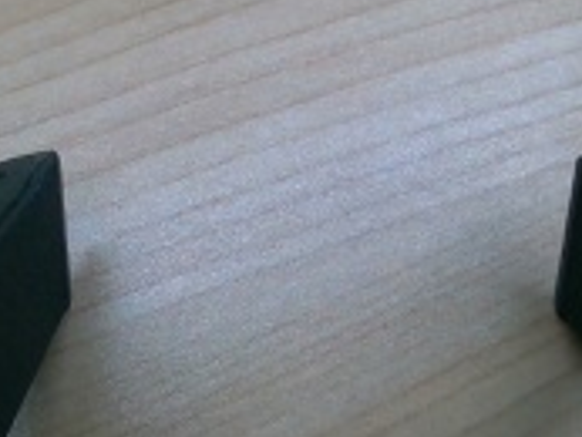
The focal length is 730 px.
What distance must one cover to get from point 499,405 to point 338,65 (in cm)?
6.0

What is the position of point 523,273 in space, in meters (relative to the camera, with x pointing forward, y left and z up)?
(0.112, -0.034, -0.008)

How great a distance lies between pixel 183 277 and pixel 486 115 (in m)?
0.057

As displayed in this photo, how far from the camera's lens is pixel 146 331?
105 mm

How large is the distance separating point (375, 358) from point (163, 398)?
3.0cm

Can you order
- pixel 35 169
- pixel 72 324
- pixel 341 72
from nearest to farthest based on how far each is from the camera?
pixel 35 169 → pixel 72 324 → pixel 341 72

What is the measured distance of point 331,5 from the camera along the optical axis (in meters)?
0.131

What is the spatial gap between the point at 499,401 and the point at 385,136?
44 mm

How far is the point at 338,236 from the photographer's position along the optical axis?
0.112 metres

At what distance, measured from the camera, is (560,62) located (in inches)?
5.06

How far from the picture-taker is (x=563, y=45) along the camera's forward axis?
5.11 inches

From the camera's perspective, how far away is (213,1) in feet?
0.425

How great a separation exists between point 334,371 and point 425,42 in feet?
0.198

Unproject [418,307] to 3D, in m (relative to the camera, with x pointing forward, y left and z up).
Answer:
(0.109, -0.018, -0.013)

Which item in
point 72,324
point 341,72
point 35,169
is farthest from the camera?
point 341,72

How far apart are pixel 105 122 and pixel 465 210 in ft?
0.195

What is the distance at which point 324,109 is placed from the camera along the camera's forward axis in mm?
122

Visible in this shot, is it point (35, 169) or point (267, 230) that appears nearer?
point (35, 169)

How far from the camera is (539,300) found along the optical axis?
0.110m

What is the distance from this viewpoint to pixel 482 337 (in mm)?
108

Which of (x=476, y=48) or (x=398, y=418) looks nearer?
(x=398, y=418)

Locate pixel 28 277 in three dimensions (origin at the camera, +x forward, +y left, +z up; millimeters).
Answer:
(78, 28, -6)

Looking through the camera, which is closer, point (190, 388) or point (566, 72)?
point (190, 388)
